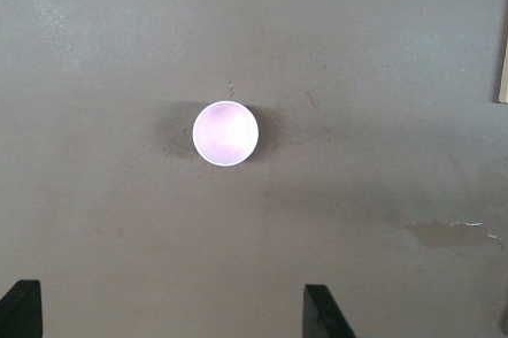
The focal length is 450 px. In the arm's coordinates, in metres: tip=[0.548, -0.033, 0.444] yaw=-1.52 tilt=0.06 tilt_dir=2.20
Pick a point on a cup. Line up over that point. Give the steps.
Cup: at (224, 133)
Spot straight below the gripper: (208, 152)
Error right in the picture ≈ 0.020 m
Error up in the picture ≈ 0.021 m
Picture right, in the arm's axes = (cos(yaw), sin(yaw)) = (cos(-1.52), sin(-1.52)) = (0.051, -0.999)
Picture up, in the arm's axes = (-sin(yaw), cos(yaw)) = (0.999, 0.051)
Move = error right × picture right + error up × picture up = 0.020 × (0.051, -0.999) + 0.021 × (0.999, 0.051) = (0.022, -0.019) m
New position = tip + move = (0.548, -0.033) + (0.022, -0.019) = (0.570, -0.052) m
Distance to move = √(0.022² + (-0.019)²) = 0.029 m
Lined up to begin with (within 0.02 m)? 0.029 ≥ 0.02, so no
